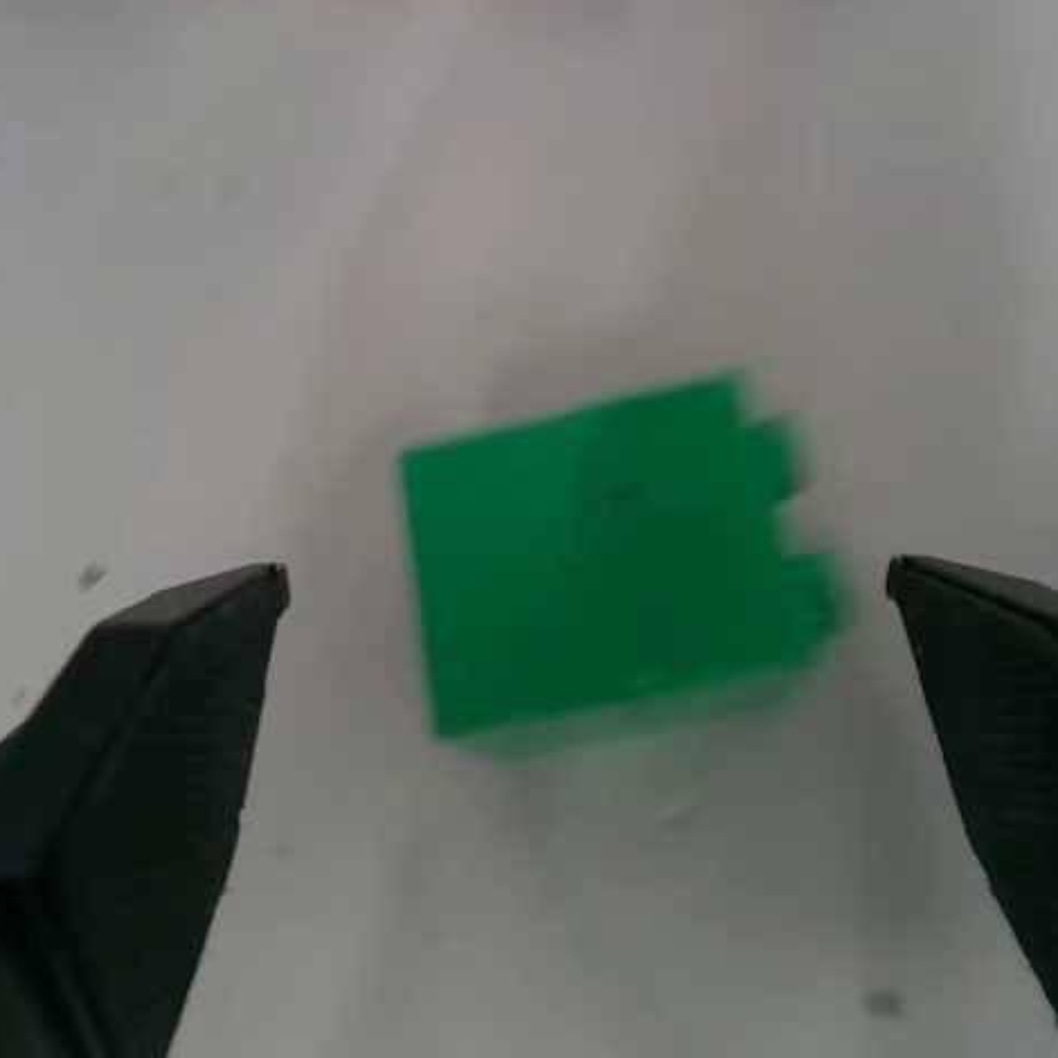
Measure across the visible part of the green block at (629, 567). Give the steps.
Physical size: about 3.9 cm
Edge pixels: (420, 617), (781, 531)
Size in pixels = sqrt((781 - 420)^2 + (617 - 531)^2) = 371 px
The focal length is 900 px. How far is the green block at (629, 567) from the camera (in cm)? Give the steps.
Distance from the camera = focal length * physical size / size in pixels = 900 * 3.9 / 371 = 9.5 cm
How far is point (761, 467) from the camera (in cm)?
9.5
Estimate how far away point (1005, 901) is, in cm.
7.9
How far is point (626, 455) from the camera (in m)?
0.098
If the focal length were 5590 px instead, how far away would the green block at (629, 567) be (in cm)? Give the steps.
Distance from the camera = focal length * physical size / size in pixels = 5590 * 3.9 / 371 = 58.8 cm
